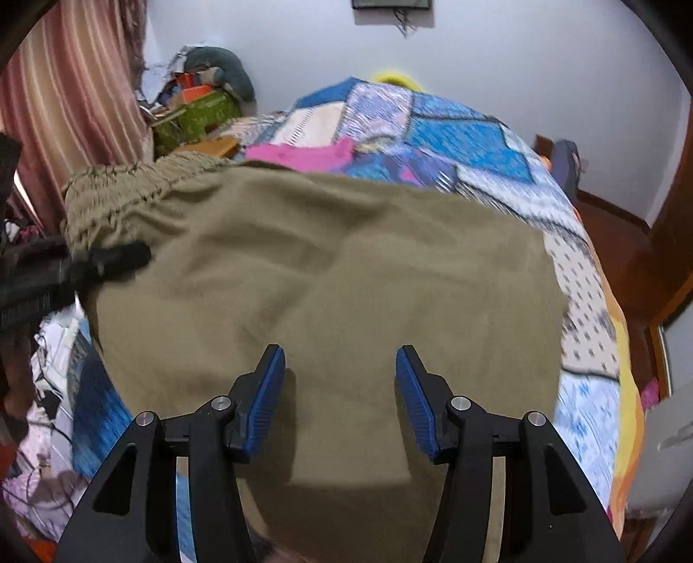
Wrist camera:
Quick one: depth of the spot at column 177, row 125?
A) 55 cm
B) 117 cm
B
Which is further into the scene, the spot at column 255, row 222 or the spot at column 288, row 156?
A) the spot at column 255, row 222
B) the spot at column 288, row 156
B
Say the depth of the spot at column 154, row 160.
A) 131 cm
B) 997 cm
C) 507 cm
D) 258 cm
A
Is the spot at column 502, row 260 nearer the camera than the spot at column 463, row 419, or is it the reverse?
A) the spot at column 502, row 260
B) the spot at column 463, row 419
B
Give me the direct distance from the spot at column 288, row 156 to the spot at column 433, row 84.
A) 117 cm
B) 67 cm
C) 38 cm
A
